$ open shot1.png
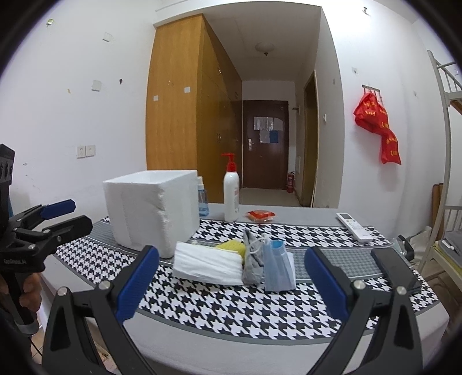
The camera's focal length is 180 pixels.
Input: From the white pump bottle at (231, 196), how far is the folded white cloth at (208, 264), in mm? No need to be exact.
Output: 258 mm
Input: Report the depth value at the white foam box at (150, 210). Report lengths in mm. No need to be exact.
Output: 307 mm
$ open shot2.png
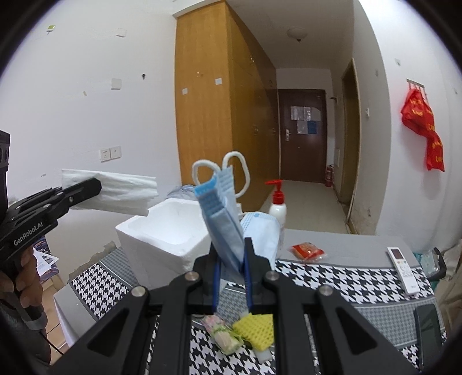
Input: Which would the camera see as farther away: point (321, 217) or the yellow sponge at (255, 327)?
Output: point (321, 217)
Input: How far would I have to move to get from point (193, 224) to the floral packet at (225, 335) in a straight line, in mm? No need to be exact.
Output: 252 mm
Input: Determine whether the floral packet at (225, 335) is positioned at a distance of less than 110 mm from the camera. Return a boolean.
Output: false
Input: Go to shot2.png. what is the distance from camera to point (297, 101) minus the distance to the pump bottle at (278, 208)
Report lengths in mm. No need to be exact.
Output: 2746 mm
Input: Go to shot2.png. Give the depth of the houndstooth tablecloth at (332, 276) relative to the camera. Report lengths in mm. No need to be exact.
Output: 328 mm
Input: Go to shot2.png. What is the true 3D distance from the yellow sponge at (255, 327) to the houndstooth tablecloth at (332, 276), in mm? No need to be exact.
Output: 223 mm
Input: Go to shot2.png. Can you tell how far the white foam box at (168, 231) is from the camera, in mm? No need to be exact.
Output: 390 mm
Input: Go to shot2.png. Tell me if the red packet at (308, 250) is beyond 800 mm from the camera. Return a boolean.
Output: false
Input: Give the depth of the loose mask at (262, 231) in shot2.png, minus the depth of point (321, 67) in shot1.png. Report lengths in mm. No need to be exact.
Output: -1213 mm
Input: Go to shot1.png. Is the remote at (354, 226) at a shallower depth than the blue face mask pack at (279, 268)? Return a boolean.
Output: false
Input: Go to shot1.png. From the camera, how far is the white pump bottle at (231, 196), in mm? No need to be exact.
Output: 497 mm
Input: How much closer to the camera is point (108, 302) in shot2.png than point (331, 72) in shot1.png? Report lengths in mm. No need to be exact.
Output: 887 mm
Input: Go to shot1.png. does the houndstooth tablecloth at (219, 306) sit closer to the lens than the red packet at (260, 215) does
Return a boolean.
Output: true
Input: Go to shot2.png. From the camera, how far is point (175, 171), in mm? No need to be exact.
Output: 1660 mm
